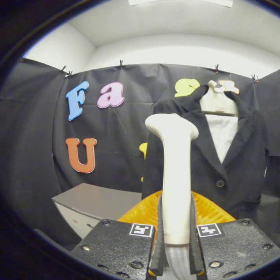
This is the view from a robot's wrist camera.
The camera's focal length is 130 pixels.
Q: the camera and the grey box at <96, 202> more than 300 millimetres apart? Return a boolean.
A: true
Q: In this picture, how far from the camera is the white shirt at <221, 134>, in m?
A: 0.302 metres
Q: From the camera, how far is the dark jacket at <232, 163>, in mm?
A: 269 millimetres
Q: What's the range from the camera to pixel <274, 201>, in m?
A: 0.385 metres
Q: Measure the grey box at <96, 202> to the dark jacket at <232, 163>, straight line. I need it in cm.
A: 57.2 centimetres
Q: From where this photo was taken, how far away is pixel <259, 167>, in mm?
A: 244 millimetres
